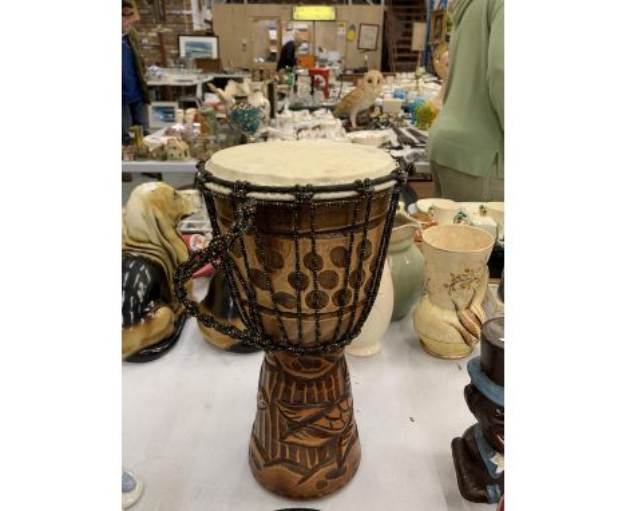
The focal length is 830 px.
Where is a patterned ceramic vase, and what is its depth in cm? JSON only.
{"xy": [452, 289], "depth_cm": 115.5}
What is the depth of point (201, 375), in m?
1.173
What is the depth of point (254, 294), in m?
0.936
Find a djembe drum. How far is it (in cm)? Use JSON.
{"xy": [298, 290], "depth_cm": 91.0}
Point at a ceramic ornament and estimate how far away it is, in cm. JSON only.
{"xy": [490, 422], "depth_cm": 92.0}
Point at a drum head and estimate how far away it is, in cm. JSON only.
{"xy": [300, 163], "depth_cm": 88.8}
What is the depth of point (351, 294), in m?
0.943
